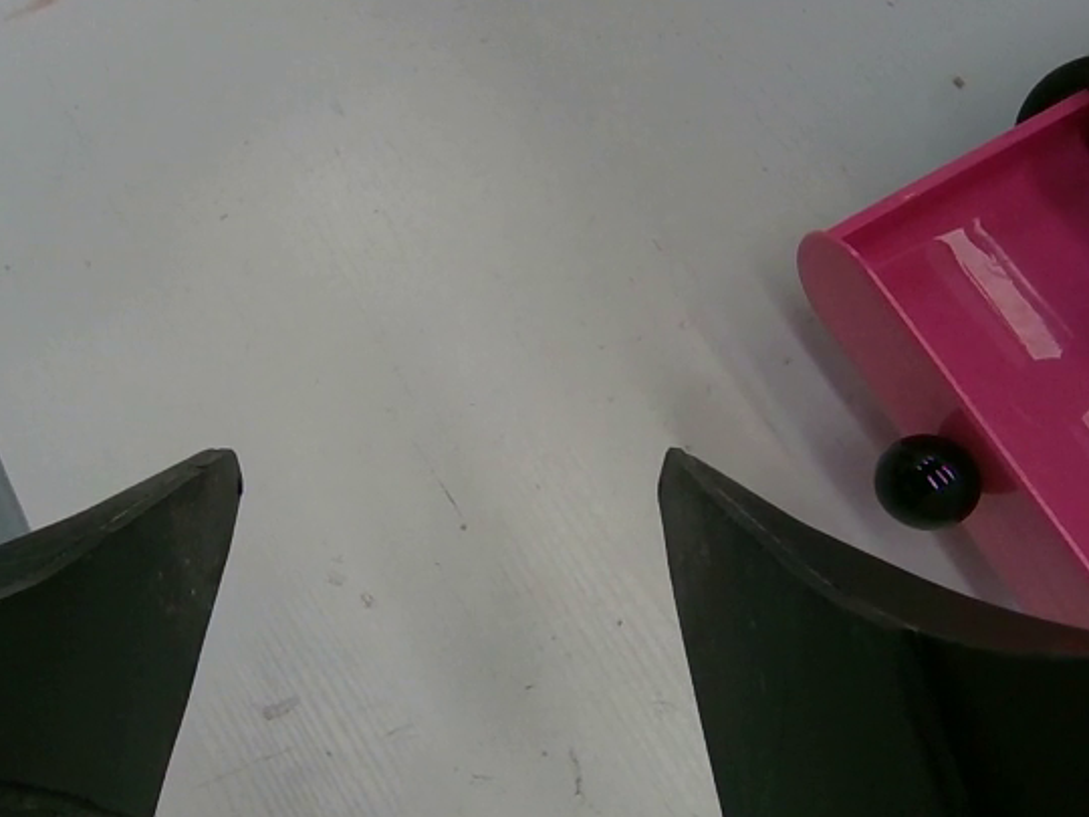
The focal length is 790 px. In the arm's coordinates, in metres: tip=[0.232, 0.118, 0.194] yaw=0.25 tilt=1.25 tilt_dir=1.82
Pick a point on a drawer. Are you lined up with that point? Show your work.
Drawer: pixel (985, 293)
Going straight down, the gripper lands at: (460, 584)
Error right in the image ≈ 0.192 m
Error up in the image ≈ 0.098 m
Image right, in the arm's axes = (cos(yaw), sin(yaw)) = (cos(0.25), sin(0.25)) = (0.969, 0.247)
Image up, in the arm's axes = (-sin(yaw), cos(yaw)) = (-0.247, 0.969)
Move = error right · image right + error up · image up = 0.192 · (0.969, 0.247) + 0.098 · (-0.247, 0.969) = (0.162, 0.142) m
Goal = tip + move = (0.232, 0.118) + (0.162, 0.142) = (0.394, 0.260) m
Distance to move = √(0.162² + 0.142²) = 0.215 m
Lined up (within 0.02 m)? 0.215 ≥ 0.02, so no
